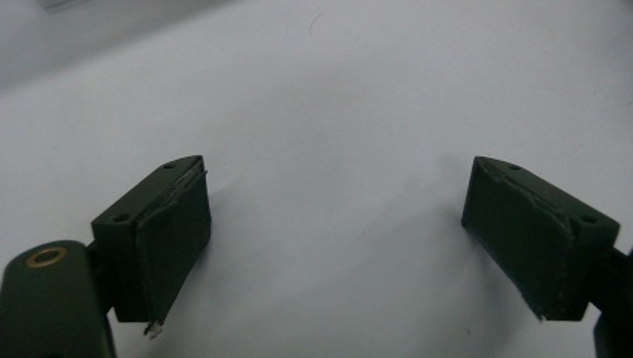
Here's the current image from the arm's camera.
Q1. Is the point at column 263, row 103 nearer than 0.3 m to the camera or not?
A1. Yep

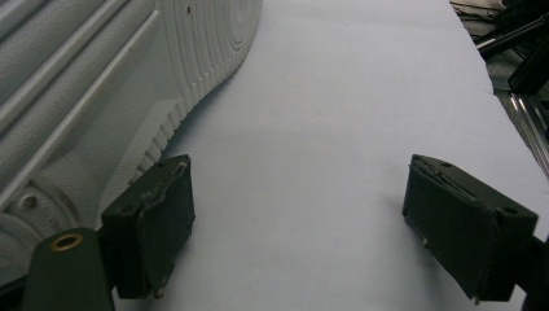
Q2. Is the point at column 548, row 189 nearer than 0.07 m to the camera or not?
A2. Nope

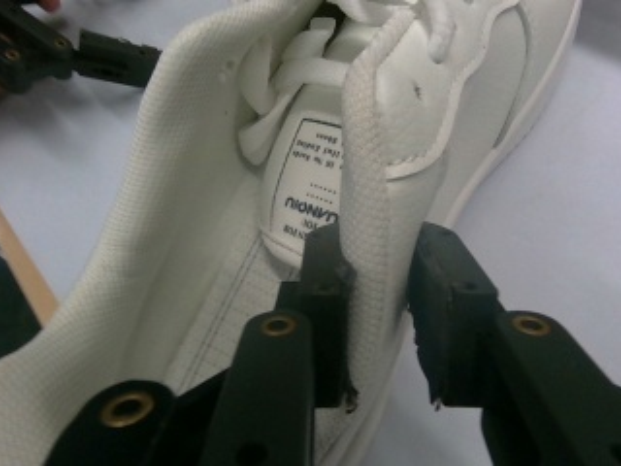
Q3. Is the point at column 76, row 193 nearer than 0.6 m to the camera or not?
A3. Yep

